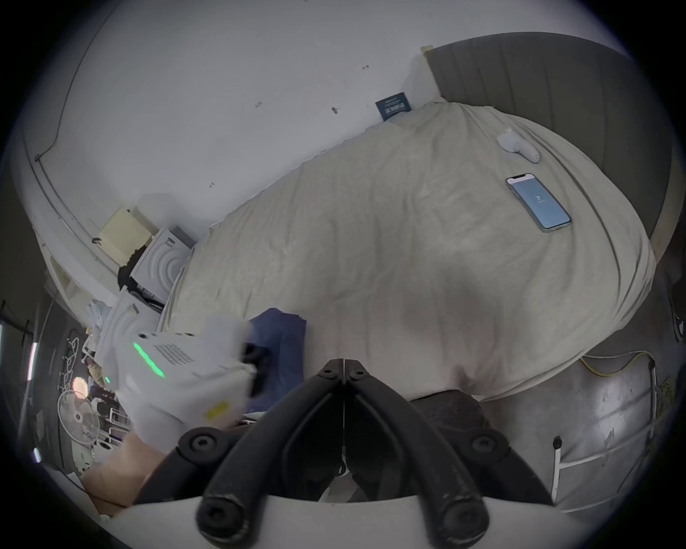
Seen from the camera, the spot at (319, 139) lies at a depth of 102.2 cm.
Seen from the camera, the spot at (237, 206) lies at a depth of 133.5 cm.
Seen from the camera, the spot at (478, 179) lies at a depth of 32.1 cm.
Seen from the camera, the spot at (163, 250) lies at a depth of 120.6 cm.
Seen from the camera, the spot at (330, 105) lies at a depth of 86.4 cm.
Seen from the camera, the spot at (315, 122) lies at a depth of 94.0 cm.
